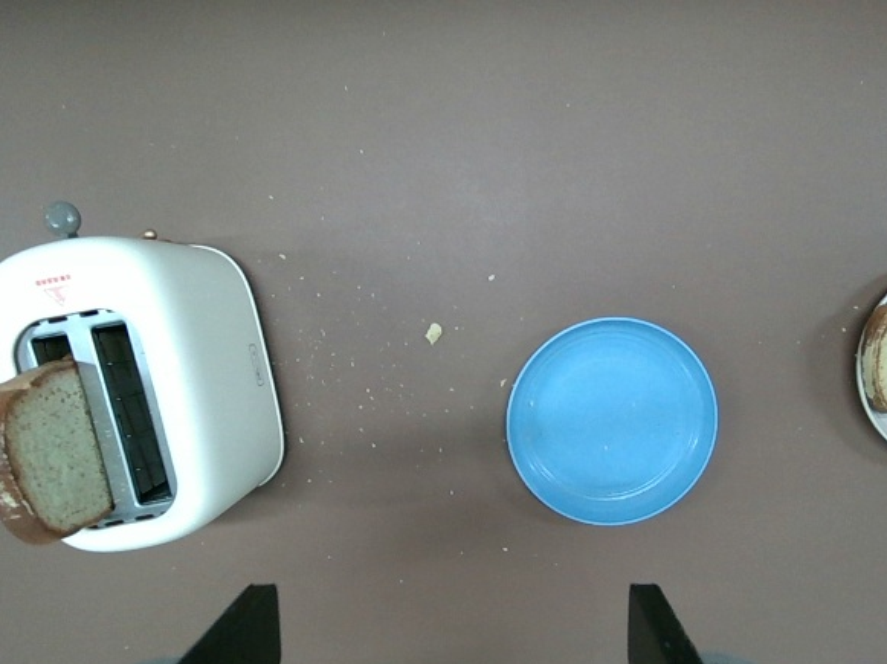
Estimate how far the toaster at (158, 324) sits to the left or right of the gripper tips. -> 218 mm to the left
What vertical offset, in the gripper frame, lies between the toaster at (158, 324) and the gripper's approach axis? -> 74 mm up
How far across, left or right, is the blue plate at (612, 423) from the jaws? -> 125 mm to the right
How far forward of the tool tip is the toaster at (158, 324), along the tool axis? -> 241 mm
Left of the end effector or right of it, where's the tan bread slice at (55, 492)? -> Left
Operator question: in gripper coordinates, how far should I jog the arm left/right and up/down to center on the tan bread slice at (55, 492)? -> 262 mm to the left, then 30 mm down
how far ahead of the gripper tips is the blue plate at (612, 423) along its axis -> 405 mm
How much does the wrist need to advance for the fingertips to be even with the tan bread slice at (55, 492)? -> 198 mm
